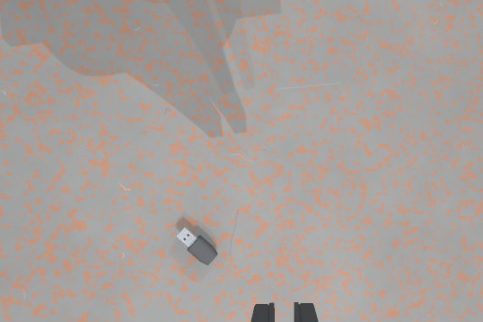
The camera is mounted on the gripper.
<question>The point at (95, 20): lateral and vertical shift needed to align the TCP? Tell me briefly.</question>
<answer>Go 134 mm left and 141 mm up.</answer>
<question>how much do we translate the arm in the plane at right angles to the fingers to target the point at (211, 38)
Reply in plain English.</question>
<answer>Needs 55 mm left and 132 mm up to point at the point at (211, 38).</answer>
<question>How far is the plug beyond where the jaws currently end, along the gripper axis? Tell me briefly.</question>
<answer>Around 89 mm forward.</answer>
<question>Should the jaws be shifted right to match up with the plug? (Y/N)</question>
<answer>N</answer>
